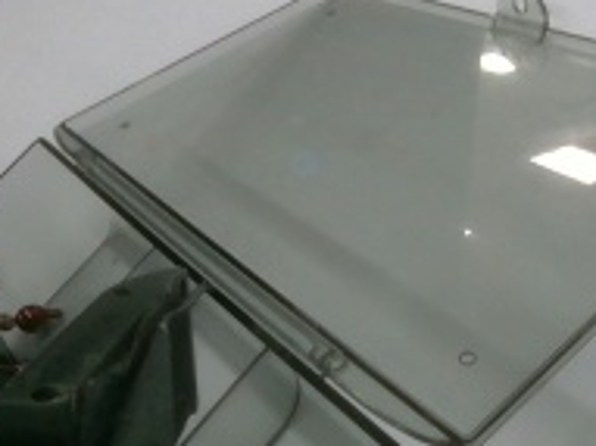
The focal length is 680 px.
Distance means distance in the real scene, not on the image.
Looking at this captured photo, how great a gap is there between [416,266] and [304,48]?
118mm

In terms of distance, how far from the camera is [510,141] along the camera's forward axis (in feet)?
0.619

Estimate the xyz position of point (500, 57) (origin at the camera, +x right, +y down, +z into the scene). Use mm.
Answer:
(64, -52, 210)

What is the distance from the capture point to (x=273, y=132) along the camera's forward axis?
0.244 m

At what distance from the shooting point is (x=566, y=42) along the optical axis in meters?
0.199

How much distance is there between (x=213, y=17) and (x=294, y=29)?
0.055 m

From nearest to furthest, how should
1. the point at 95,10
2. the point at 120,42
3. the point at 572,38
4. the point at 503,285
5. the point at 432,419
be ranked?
the point at 432,419
the point at 503,285
the point at 572,38
the point at 120,42
the point at 95,10

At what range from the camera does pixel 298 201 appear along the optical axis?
0.217m

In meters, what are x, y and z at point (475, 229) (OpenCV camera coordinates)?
(0.048, 0.002, 0.178)

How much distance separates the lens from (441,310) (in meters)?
0.169

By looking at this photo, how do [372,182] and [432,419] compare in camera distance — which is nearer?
[432,419]

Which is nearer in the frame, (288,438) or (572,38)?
(288,438)

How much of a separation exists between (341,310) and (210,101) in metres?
0.123

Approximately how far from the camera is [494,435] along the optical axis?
14.4 cm

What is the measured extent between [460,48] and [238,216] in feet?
0.298

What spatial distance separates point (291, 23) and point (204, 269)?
15.3 cm

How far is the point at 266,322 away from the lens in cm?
13.6

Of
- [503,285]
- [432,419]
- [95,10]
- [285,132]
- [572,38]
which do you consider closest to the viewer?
[432,419]

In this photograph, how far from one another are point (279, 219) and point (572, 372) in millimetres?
104

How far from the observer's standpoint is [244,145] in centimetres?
24.8

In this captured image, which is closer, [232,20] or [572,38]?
[572,38]

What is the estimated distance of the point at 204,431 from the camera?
0.179 metres

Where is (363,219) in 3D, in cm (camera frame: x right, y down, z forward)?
(2.0, -0.1, 20.0)
